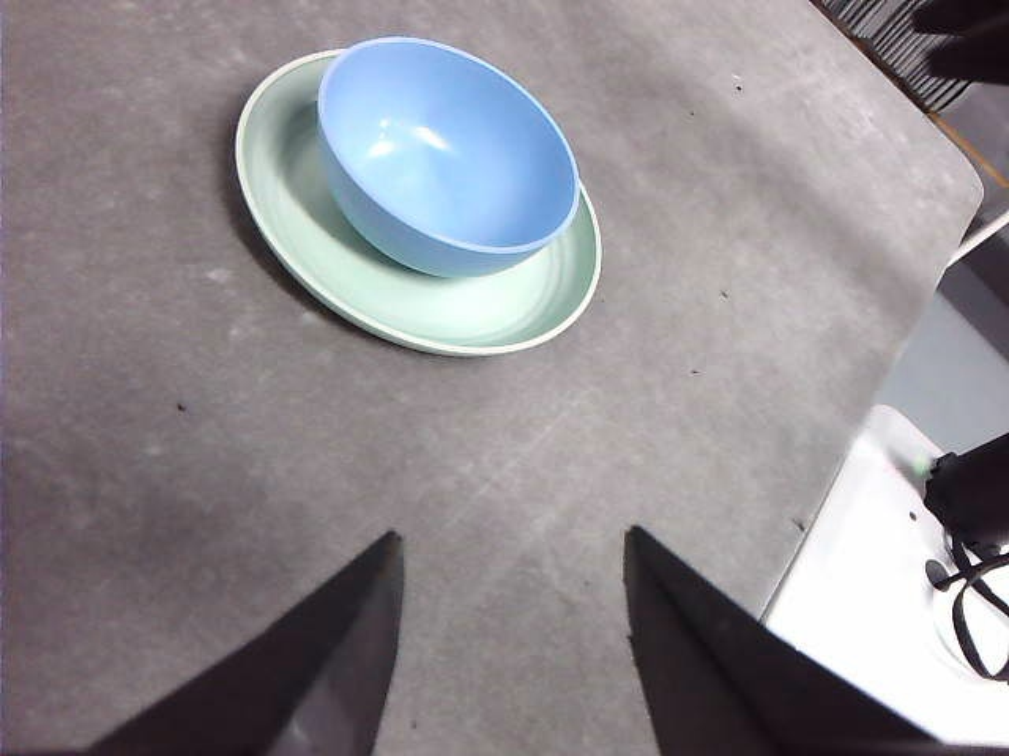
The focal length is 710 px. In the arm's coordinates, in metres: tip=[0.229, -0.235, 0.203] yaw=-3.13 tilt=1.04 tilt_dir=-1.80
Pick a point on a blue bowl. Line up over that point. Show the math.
Blue bowl: at (453, 172)
Spot straight below the gripper: (329, 736)
Offset right in the image ≈ 0.020 m
Offset up in the image ≈ 0.293 m
Image right, in the arm's axes = (cos(yaw), sin(yaw)) = (cos(-3.13), sin(-3.13)) = (-1.000, -0.012)
Image up, in the arm's axes = (-sin(yaw), cos(yaw)) = (0.012, -1.000)
Move = offset right · image right + offset up · image up = 0.020 · (-1.000, -0.012) + 0.293 · (0.012, -1.000) = (-0.016, -0.293) m
Target = tip + move = (0.229, -0.235) + (-0.016, -0.293) = (0.213, -0.528) m
Distance to move = √((-0.016)² + (-0.293)²) = 0.293 m
Already lined up (within 0.02 m)? 0.293 ≥ 0.02, so no
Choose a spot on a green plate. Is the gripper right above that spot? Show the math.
Green plate: at (510, 311)
Spot straight below the gripper: (329, 736)
Offset right in the image ≈ 0.062 m
Offset up in the image ≈ 0.212 m
Image right, in the arm's axes = (cos(yaw), sin(yaw)) = (cos(-3.13), sin(-3.13)) = (-1.000, -0.012)
Image up, in the arm's axes = (-sin(yaw), cos(yaw)) = (0.012, -1.000)
Move = offset right · image right + offset up · image up = 0.062 · (-1.000, -0.012) + 0.212 · (0.012, -1.000) = (-0.059, -0.213) m
Target = tip + move = (0.229, -0.235) + (-0.059, -0.213) = (0.170, -0.448) m
Distance to move = √((-0.059)² + (-0.213)²) = 0.221 m
Lined up (within 0.02 m)? 0.221 ≥ 0.02, so no
